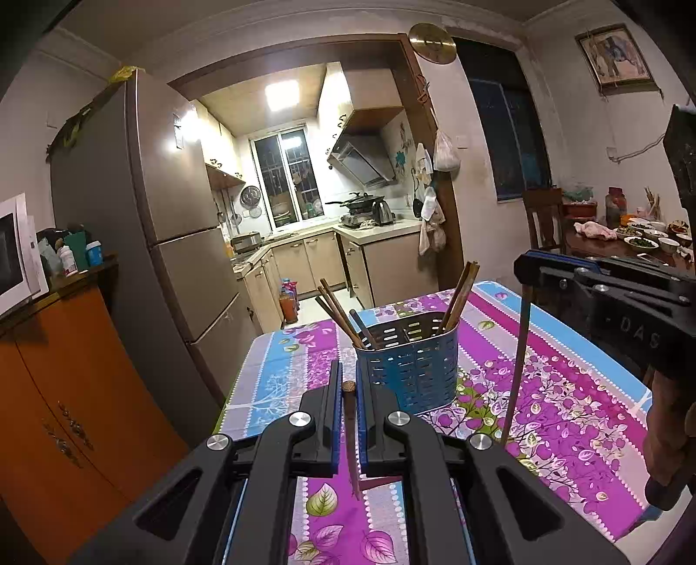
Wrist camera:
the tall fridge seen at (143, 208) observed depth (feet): 2
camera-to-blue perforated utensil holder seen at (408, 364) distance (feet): 1
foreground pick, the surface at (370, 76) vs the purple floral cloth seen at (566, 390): purple floral cloth seen at (566, 390)
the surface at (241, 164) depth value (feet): 10
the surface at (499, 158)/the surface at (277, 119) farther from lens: surface at (277, 119)
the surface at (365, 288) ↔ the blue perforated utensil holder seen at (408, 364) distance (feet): 6
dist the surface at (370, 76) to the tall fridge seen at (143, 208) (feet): 5
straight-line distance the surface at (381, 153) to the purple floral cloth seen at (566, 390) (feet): 8
